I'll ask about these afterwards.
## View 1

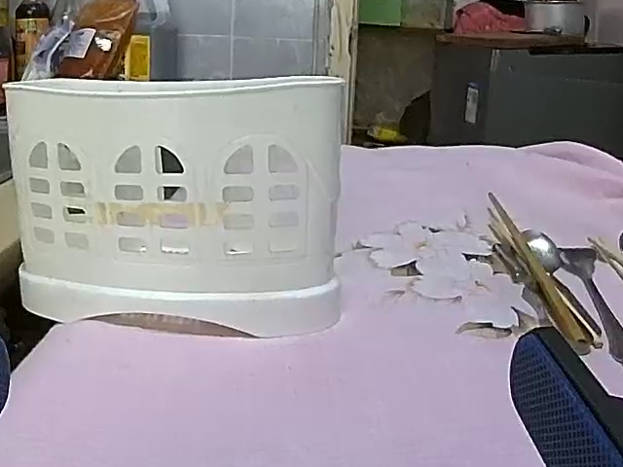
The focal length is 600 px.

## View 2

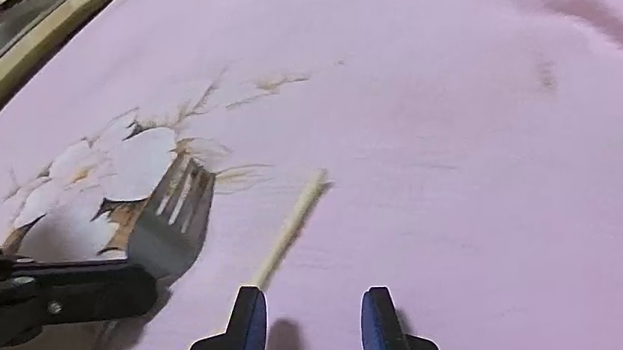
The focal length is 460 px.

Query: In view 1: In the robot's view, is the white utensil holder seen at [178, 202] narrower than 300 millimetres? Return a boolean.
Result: True
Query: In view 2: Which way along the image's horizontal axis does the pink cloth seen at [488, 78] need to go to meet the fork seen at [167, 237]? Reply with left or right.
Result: left
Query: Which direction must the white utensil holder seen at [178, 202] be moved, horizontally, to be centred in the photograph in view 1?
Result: right
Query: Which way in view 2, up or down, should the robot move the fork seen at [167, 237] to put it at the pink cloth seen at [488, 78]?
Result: up
